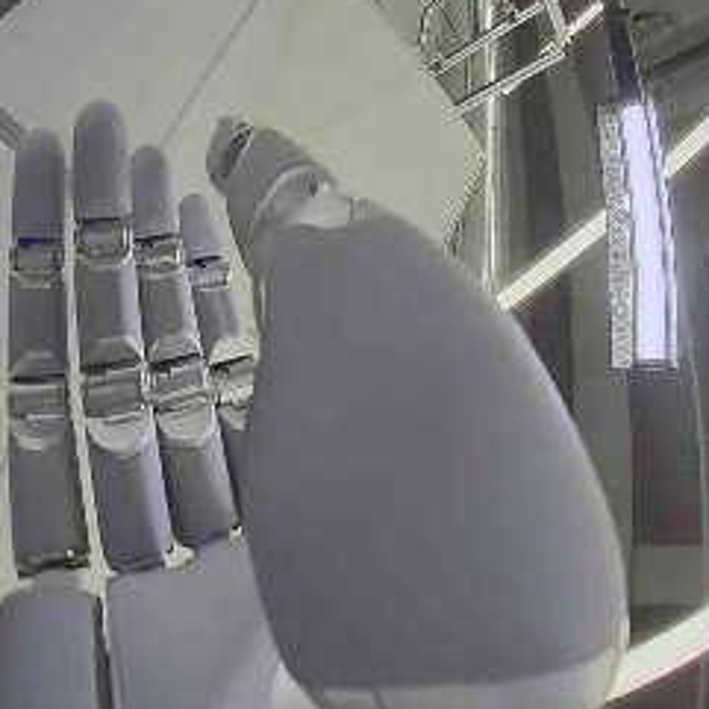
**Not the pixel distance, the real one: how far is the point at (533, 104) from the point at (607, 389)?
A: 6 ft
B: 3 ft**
A

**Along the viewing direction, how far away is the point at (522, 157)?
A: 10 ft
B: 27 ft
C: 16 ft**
A

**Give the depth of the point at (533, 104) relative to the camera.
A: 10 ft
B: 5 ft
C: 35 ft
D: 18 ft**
A

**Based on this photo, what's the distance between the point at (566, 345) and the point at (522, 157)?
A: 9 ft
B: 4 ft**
B

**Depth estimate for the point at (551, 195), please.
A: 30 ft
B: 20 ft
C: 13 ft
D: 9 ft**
D

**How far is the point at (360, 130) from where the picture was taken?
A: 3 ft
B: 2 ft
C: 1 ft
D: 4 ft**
D

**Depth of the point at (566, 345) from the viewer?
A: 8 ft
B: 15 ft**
A

